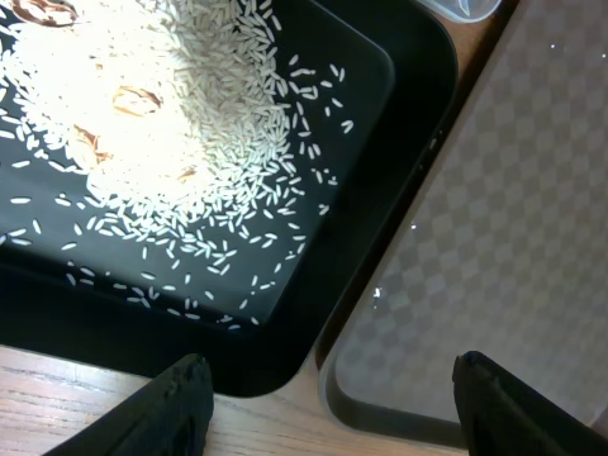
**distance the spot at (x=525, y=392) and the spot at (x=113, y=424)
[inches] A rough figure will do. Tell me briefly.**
approx 3 inches

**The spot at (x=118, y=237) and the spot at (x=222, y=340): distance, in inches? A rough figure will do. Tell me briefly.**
About 3 inches, straight-line.

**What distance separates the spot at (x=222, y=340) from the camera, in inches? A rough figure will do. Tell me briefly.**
That's 9 inches.

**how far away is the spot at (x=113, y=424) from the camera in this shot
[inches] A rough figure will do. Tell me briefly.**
It's roughly 3 inches from the lens.

